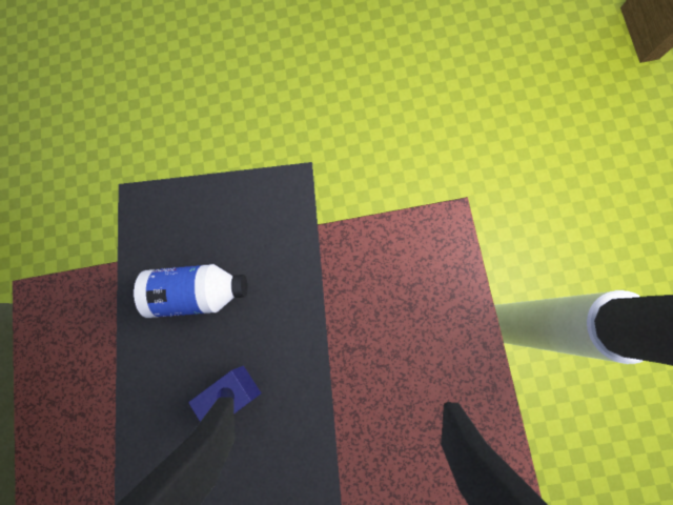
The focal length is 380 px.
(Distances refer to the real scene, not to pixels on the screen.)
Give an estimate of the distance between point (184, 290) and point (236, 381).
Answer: 13 centimeters
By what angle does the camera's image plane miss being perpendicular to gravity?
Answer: 11°
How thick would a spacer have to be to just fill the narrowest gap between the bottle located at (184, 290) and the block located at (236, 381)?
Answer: 8 centimeters
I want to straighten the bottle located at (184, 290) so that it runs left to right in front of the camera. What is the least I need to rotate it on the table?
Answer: 4°
